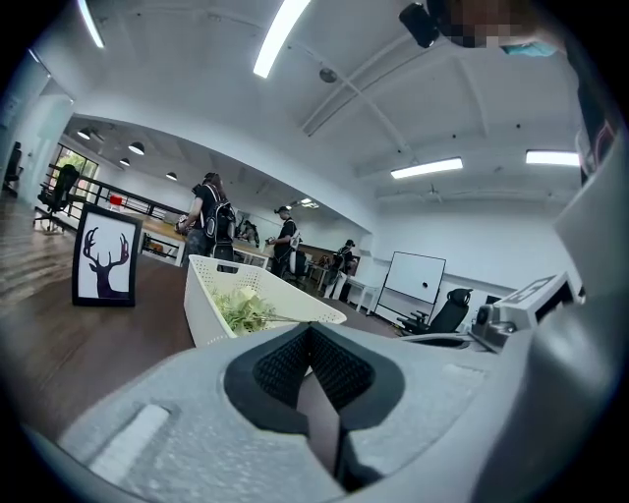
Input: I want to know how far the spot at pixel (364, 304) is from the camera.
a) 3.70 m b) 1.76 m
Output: a
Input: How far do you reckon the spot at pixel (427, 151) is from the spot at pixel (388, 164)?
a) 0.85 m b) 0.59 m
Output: a
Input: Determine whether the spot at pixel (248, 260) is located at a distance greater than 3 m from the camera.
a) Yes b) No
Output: a
